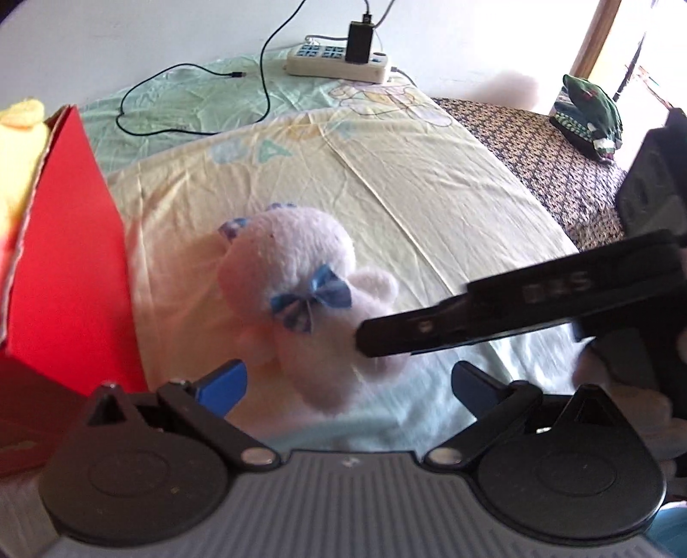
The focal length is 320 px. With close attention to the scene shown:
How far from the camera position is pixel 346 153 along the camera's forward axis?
1.037 ft

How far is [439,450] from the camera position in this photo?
0.061 meters

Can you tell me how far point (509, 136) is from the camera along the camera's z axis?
2.193 feet

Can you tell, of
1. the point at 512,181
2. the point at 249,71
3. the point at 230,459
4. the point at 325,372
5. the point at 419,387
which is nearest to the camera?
the point at 230,459

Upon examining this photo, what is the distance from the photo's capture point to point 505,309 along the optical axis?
85 mm

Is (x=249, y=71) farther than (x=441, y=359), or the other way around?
(x=249, y=71)

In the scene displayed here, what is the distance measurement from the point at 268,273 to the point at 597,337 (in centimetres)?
15.7

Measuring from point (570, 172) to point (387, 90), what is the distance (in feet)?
1.791

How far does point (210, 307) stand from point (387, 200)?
17.7cm

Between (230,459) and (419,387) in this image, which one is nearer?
(230,459)

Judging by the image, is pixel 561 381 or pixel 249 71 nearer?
pixel 561 381

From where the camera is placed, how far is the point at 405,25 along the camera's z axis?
0.536 m

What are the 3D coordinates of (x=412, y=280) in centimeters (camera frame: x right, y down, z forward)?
(4.4, -0.3, 23.8)

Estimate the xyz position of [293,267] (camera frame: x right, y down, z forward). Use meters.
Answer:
(-0.030, -0.009, 0.153)

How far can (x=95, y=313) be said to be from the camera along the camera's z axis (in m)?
0.128

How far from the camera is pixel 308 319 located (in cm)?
15.4

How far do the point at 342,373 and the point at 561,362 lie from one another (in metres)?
0.187

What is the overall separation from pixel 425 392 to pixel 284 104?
0.375m

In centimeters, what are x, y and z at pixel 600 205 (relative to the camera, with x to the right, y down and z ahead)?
(59.9, -19.4, 59.2)

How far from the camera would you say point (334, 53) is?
0.419 metres

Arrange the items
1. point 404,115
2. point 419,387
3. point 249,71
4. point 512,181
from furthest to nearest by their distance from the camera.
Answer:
1. point 249,71
2. point 404,115
3. point 512,181
4. point 419,387

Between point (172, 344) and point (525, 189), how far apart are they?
0.387 m

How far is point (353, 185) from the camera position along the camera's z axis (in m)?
0.288
